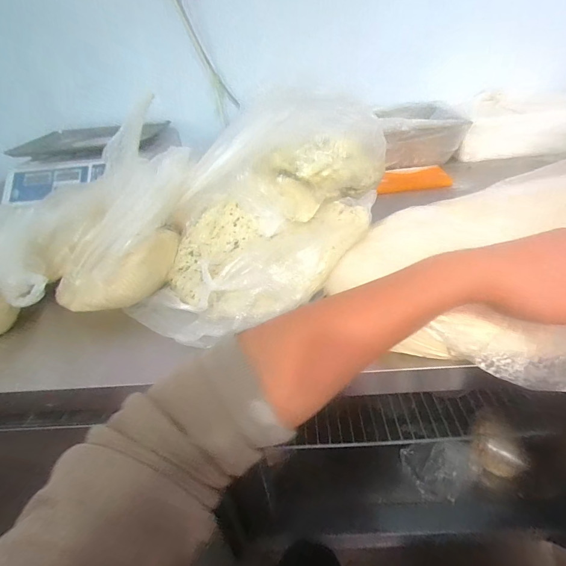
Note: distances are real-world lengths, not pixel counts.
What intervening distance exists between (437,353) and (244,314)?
20.8 cm

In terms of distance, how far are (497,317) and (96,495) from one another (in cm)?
34.6

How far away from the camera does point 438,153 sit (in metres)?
0.786

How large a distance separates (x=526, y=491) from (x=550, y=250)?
2.786ft

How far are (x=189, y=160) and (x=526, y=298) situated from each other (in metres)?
0.447

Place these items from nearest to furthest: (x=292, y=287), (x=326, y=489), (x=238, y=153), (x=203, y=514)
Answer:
1. (x=203, y=514)
2. (x=292, y=287)
3. (x=238, y=153)
4. (x=326, y=489)

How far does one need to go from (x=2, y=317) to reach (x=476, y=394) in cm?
84.7

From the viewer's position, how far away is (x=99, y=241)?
434 mm

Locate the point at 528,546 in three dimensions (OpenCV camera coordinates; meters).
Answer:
(0.596, 0.639, 0.829)

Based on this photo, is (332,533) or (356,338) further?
(332,533)

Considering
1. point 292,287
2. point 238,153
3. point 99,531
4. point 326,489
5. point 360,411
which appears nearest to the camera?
point 99,531

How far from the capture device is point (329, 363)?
25.7 centimetres

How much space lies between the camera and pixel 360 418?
725mm

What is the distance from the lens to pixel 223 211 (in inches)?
19.73

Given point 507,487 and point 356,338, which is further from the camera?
point 507,487

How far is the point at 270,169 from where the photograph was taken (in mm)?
479

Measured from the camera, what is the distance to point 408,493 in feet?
2.758

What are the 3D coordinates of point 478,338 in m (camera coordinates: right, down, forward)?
(0.180, 0.051, 0.316)

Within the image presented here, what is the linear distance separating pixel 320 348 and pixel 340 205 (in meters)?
0.273

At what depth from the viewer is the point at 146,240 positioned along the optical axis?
46.4cm

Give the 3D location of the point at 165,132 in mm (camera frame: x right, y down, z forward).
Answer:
(-324, -415, 940)

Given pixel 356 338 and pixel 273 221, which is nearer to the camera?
pixel 356 338

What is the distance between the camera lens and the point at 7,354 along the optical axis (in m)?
0.494
